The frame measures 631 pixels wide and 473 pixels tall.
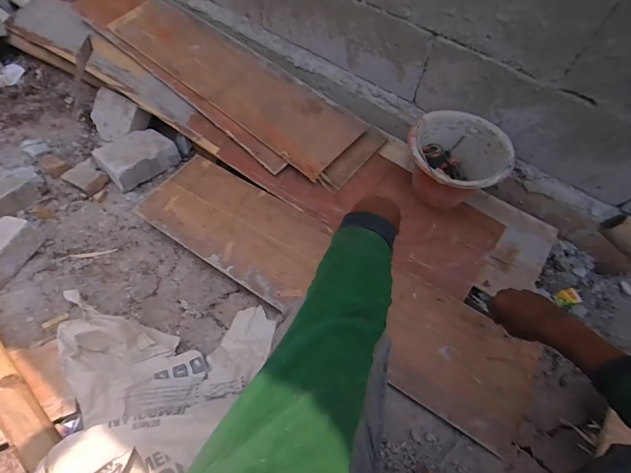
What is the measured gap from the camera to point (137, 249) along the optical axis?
0.954 m

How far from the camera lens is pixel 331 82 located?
1141 millimetres

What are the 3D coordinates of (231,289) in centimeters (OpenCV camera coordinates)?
(-21.2, 13.5, 88.0)

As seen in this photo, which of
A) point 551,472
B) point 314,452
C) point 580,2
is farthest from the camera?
point 580,2

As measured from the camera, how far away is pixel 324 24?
1.046 metres

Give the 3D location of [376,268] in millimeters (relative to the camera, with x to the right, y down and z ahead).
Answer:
(66, 36, 379)

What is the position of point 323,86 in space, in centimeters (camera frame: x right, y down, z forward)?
(2.7, -50.1, 116.9)

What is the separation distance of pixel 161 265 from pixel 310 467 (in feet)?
2.764

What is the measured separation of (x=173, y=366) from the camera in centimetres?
75.8

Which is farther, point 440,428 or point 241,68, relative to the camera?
point 241,68

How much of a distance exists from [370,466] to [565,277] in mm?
806

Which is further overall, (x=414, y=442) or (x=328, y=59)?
(x=328, y=59)

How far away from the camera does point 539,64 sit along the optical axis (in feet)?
2.640

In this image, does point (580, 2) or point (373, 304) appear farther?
point (580, 2)

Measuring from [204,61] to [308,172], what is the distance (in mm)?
575

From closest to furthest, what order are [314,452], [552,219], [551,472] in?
[314,452]
[551,472]
[552,219]

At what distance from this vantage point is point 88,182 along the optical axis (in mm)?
1100

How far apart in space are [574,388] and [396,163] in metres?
0.693

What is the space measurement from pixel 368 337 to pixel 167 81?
1.165 m

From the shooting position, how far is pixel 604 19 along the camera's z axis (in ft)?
2.181

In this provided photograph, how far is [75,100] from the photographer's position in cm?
139.7

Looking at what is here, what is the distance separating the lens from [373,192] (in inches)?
40.02

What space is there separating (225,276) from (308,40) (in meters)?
0.782
